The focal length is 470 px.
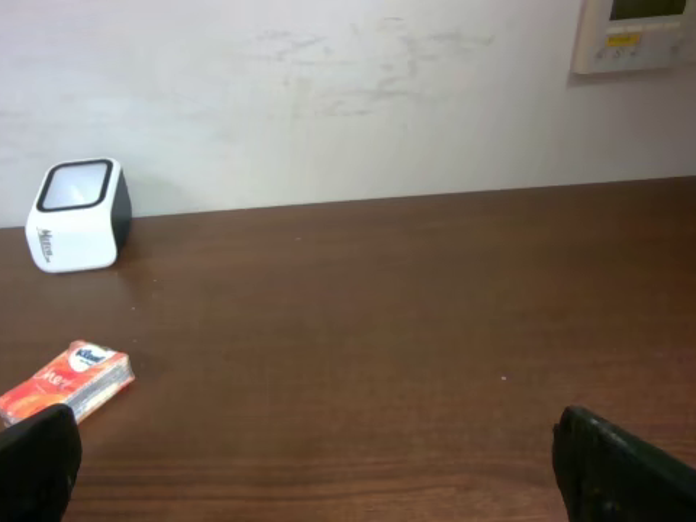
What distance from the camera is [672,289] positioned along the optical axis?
0.43 m

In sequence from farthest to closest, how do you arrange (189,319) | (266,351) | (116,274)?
(116,274) → (189,319) → (266,351)

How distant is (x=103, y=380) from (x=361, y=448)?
0.604 ft

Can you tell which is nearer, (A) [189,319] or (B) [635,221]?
(A) [189,319]

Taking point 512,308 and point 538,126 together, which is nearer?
point 512,308

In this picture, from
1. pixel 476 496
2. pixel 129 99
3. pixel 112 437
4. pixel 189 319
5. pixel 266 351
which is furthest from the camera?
pixel 129 99

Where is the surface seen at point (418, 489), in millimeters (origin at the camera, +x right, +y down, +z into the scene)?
(39, 129, 269)

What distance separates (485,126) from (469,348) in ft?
1.13

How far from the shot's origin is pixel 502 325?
396mm

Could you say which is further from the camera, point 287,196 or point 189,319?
point 287,196

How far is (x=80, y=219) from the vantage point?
0.47 meters

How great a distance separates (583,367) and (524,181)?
0.36 meters

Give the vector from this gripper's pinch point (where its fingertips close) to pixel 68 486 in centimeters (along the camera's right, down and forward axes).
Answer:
(-4.8, 1.1, -0.6)

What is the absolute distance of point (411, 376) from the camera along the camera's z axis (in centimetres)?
34.7

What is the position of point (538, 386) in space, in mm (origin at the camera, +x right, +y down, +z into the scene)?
(131, 87, 336)

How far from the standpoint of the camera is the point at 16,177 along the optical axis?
1.886ft

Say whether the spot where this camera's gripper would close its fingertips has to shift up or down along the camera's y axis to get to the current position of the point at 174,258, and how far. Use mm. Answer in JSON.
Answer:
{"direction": "up", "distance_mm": 37}

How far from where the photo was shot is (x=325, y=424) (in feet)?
1.01

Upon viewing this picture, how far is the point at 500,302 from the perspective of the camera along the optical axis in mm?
425

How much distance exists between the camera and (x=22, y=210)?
1.962 feet

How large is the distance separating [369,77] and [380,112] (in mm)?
44

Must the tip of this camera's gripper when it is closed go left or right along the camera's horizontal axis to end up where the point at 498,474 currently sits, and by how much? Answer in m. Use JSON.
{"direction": "right", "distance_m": 0.093}

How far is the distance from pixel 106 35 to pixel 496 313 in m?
0.51

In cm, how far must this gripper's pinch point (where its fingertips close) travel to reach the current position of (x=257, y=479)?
20.8

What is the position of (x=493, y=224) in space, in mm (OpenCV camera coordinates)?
(167, -43, 559)

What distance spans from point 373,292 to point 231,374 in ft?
0.51

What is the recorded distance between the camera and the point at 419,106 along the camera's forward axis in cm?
58.5
